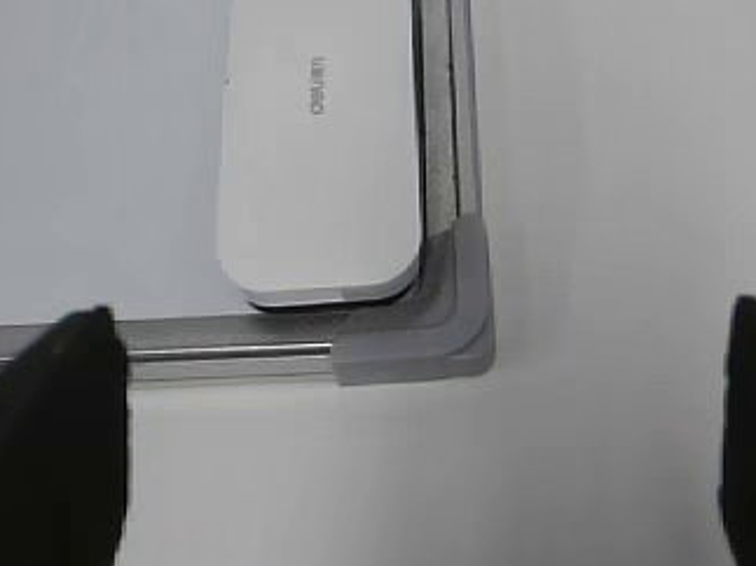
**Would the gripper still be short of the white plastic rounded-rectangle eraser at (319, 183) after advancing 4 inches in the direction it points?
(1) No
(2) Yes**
(2)

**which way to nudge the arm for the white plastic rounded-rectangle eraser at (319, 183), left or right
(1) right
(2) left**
(2)

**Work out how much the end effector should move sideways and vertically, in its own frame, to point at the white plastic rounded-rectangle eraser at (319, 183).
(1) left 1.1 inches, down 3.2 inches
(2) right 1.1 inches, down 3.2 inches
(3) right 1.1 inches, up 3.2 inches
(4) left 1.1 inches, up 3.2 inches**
(1)

